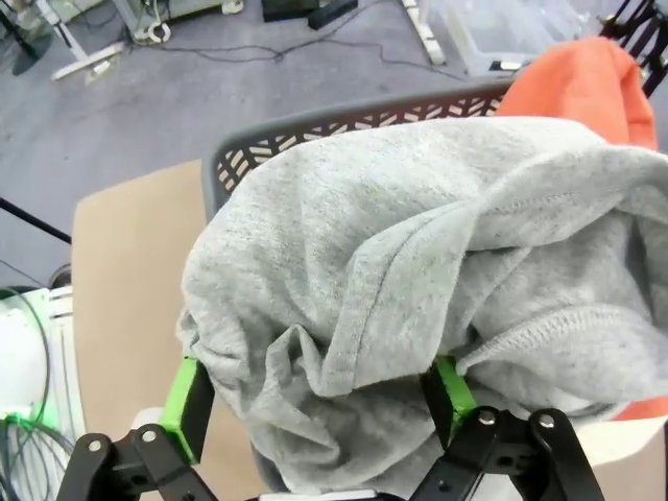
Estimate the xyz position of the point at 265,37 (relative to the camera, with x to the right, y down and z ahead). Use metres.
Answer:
(-0.316, -1.024, 1.522)

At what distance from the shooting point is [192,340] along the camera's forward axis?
13.0 centimetres

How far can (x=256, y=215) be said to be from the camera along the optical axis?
11.8 centimetres

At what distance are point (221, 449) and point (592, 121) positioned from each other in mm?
360

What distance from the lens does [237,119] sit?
140.4cm

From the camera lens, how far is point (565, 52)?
184 mm

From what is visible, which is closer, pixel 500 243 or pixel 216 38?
pixel 500 243

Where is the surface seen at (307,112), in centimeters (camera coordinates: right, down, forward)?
(-1.7, -9.4, 23.1)

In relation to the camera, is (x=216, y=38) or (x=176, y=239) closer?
(x=176, y=239)

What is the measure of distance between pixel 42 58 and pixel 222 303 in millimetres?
2735

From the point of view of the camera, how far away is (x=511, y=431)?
0.087 metres

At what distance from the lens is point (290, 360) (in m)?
0.121

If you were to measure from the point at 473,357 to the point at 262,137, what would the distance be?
192 millimetres

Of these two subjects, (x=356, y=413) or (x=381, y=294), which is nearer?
(x=381, y=294)

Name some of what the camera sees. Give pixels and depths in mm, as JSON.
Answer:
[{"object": "grey garment", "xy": [397, 271], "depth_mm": 90}]

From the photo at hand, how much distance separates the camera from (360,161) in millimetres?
111

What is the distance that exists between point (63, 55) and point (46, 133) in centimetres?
64.3

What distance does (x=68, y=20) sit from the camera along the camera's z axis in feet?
5.660
